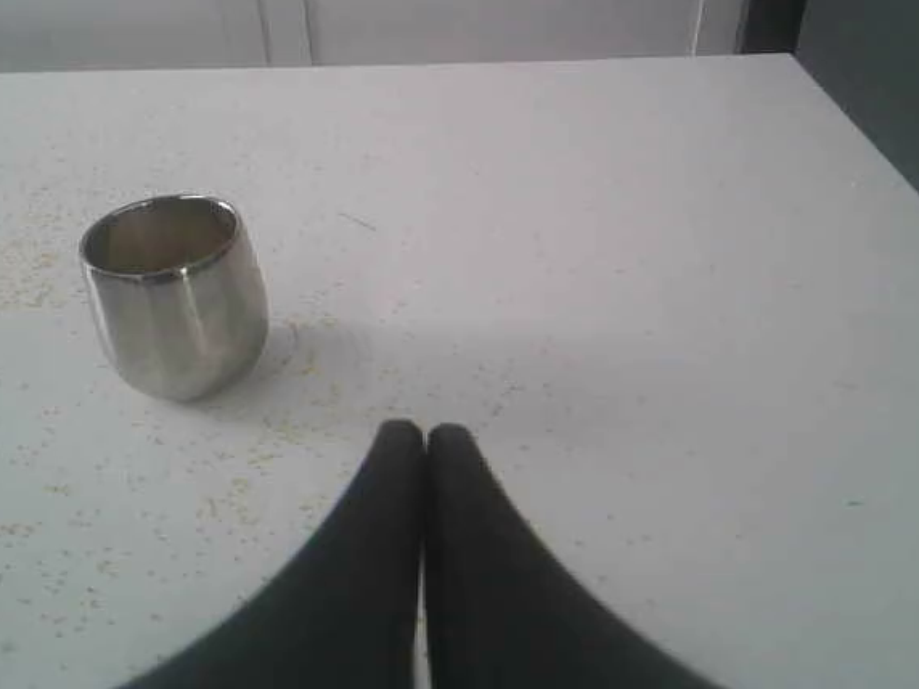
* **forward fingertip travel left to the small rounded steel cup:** 7.9in.
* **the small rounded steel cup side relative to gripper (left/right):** Left.
